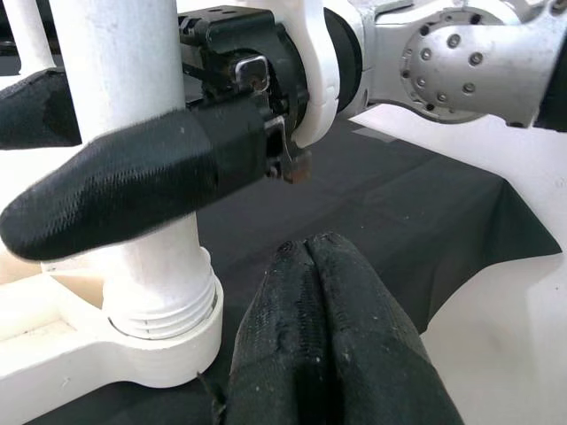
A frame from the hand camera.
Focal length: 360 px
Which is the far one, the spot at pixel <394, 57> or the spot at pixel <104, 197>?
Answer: The farther one is the spot at pixel <394, 57>.
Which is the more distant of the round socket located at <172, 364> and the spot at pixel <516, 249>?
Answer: The more distant is the spot at pixel <516, 249>.
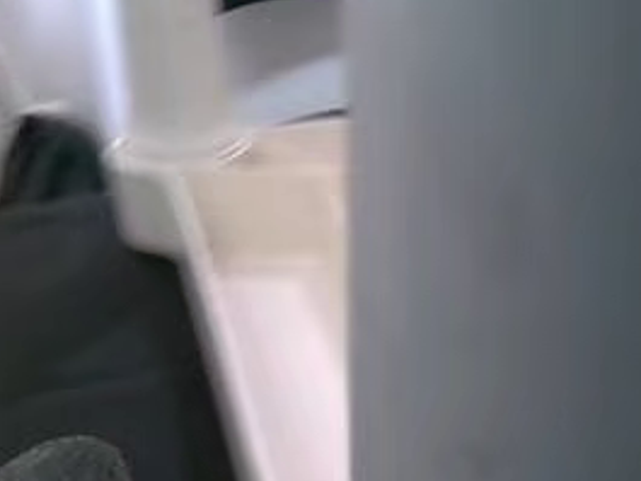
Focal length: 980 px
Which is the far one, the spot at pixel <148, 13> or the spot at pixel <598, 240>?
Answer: The farther one is the spot at pixel <148, 13>.
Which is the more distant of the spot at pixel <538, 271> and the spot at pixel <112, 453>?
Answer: The more distant is the spot at pixel <112, 453>.
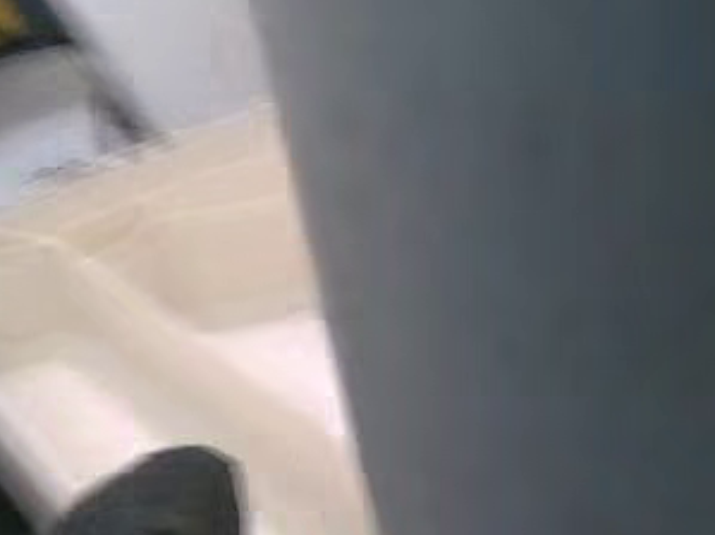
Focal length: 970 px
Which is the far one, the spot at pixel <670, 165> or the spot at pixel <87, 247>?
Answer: The farther one is the spot at pixel <87, 247>.
